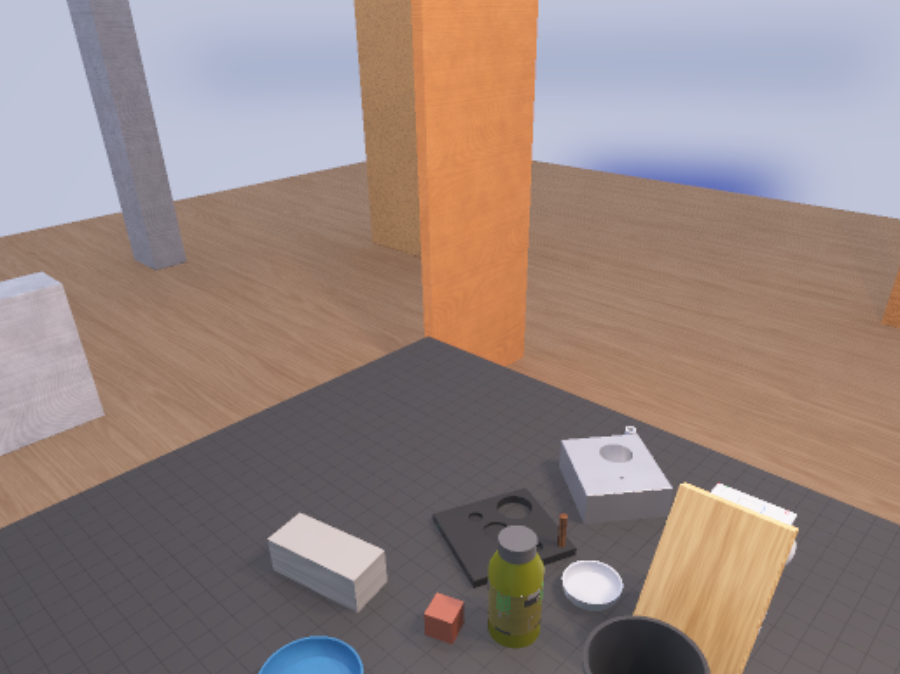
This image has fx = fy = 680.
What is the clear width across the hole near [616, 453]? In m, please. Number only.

0.035

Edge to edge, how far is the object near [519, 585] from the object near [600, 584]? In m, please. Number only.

0.033

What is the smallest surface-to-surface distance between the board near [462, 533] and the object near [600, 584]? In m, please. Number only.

0.020

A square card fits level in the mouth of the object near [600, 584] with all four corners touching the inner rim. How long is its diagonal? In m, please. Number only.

0.049

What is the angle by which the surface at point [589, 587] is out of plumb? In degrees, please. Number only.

90

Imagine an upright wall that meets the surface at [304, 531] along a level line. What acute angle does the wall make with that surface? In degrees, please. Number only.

90

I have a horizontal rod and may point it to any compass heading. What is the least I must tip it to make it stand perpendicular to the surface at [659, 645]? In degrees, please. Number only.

6

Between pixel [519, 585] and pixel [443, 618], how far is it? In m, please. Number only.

0.076

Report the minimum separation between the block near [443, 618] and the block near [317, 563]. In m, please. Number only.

0.060

